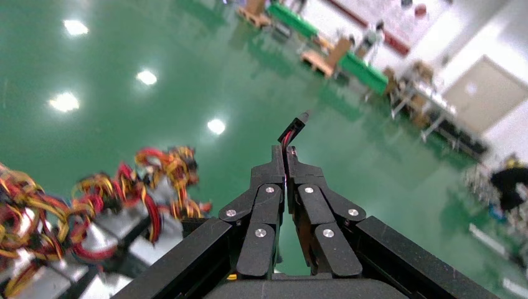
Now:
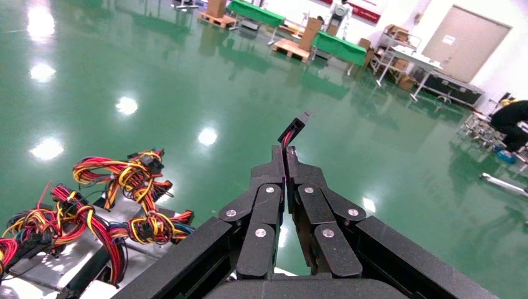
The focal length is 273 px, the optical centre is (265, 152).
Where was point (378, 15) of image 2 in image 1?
[407, 50]
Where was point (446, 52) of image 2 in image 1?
[465, 100]
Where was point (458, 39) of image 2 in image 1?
[479, 91]
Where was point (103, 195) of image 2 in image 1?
[150, 176]
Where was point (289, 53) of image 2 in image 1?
[314, 65]
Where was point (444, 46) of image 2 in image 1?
[464, 94]
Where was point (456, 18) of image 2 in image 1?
[482, 70]
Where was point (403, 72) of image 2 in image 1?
[419, 110]
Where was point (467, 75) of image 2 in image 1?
[480, 127]
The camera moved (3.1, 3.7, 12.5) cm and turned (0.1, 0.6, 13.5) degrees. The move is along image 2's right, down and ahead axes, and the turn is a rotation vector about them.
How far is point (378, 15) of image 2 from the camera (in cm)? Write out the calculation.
Same point in image 1: (407, 50)
Lens distortion: small
Without the rotation = (407, 50) rotated by (-0.1, -0.6, -13.5) degrees = (376, 21)
Disparity in y = 21 - 15 = 6 px, too small to triangulate
Depth by eye: about 507.3 cm
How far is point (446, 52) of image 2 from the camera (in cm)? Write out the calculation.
Same point in image 1: (465, 100)
Lens distortion: small
Without the rotation = (465, 100) rotated by (-0.1, -0.6, -13.5) degrees = (443, 56)
Disparity in y = 56 - 52 = 4 px, too small to triangulate
Depth by eye: about 522.7 cm
